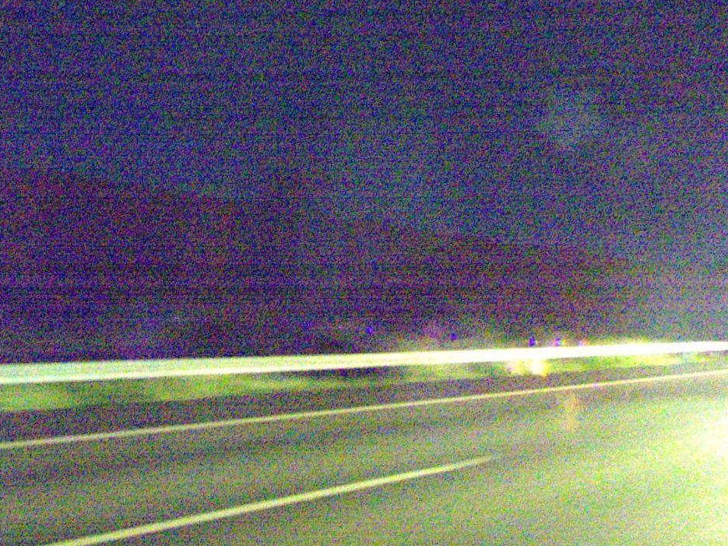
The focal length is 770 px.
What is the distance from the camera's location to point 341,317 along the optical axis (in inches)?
966

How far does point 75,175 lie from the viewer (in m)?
18.6

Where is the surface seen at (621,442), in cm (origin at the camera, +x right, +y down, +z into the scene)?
(310, 202, 1008)

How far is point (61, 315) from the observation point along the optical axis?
17.4 m

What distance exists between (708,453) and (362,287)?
18.1 metres

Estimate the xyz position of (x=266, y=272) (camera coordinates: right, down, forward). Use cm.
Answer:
(-261, -3, 2055)

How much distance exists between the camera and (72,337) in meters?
17.0

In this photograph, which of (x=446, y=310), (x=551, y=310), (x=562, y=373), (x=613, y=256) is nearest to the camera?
(x=562, y=373)

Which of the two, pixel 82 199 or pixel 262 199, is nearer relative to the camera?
pixel 82 199

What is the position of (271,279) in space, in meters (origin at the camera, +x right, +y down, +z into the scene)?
(-2.48, 0.15, 20.42)

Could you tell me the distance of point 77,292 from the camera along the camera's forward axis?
18532 millimetres

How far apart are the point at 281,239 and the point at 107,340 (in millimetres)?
5218

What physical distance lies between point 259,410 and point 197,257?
33.6 feet

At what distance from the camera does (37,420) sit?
10.2 meters

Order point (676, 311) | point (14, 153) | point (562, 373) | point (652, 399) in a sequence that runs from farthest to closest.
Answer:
point (676, 311) > point (562, 373) > point (14, 153) > point (652, 399)

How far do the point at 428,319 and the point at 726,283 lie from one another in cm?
3451

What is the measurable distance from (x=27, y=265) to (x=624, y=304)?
32997 mm

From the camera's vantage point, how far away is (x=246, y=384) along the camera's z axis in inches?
626

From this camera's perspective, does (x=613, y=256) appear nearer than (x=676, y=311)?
Yes

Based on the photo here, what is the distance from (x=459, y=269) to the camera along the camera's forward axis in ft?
103

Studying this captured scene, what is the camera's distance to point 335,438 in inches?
379

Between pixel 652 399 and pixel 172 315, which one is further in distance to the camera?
pixel 172 315

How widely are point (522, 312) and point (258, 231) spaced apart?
56.4ft
